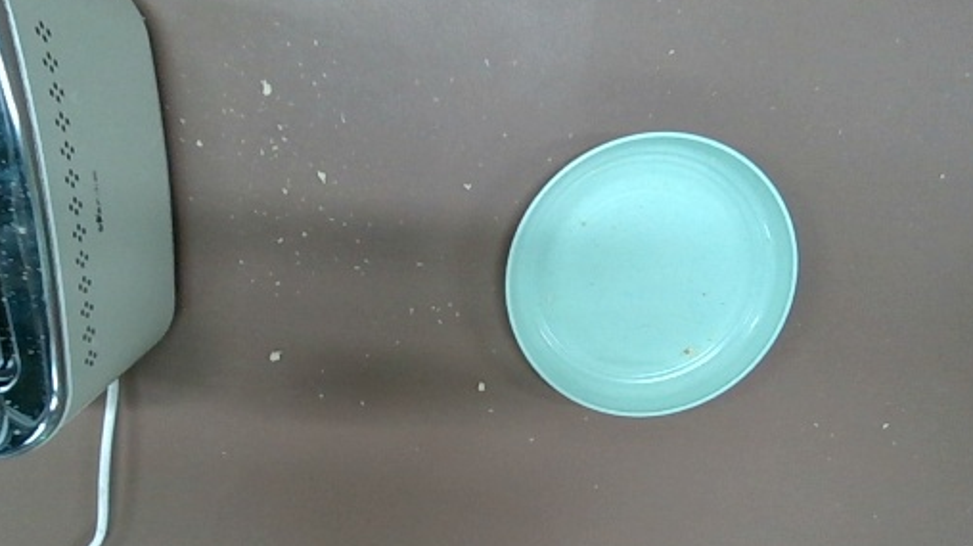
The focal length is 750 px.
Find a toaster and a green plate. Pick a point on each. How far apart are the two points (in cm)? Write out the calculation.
Toaster: at (8, 280), depth ≈ 33.3 cm
Green plate: at (654, 255), depth ≈ 51.7 cm
Difference across the image ≈ 34.2 cm
Depth difference = 51.7 - 33.3 = 18.4 cm
Total distance = √(difference across the image² + depth difference²) = √(34.2² + 18.4²) = 38.8 cm
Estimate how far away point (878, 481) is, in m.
0.582
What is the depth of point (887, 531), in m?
0.597
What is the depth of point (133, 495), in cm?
57.3
